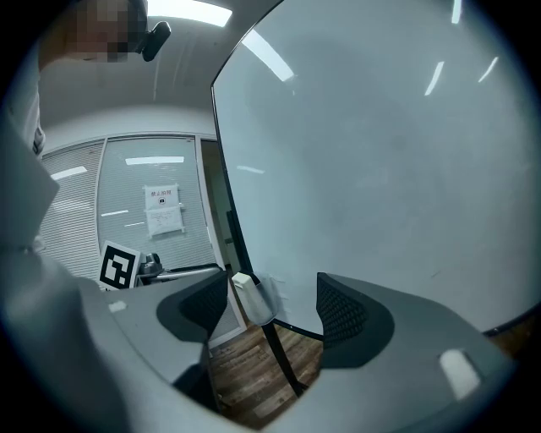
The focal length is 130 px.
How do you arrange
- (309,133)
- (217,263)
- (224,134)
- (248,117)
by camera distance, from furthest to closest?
(217,263), (224,134), (248,117), (309,133)

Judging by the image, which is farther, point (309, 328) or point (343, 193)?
point (309, 328)

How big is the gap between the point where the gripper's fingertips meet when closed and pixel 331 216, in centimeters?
11.8

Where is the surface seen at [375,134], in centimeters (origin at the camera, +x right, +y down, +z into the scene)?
(12.0, -9.2, 10.6)

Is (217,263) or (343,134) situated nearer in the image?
(343,134)

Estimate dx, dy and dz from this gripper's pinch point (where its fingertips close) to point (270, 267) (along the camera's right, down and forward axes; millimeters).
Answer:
(8, 62, 160)

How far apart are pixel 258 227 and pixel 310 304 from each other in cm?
18.6

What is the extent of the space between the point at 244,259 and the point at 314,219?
0.223m

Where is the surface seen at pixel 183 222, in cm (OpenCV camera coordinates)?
(-83.9, 7.7, 110.1)

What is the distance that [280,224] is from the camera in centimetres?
22.9

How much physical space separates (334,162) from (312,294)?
0.711 feet

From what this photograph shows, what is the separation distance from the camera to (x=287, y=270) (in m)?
0.233

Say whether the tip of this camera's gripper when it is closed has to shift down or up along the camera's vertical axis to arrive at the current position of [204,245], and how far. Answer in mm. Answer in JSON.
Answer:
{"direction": "down", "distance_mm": 255}

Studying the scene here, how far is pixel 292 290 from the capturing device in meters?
0.231

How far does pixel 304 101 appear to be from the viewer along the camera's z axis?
155 millimetres

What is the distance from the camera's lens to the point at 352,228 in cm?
14.5

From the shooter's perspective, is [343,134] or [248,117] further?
[248,117]

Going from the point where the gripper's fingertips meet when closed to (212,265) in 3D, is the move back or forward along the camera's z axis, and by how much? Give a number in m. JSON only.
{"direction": "forward", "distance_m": 0.077}

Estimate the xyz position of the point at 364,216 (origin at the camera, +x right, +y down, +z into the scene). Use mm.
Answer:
(113, 1, 133)

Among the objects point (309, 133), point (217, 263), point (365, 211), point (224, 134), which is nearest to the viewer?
point (365, 211)

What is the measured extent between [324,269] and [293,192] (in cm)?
13.0

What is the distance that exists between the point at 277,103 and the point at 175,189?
133.3 cm

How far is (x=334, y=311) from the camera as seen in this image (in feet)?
0.197

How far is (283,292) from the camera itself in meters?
0.250

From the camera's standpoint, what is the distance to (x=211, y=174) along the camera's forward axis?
4.680 feet

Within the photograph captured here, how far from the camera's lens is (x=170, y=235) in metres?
1.000

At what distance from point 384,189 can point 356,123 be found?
0.087 metres
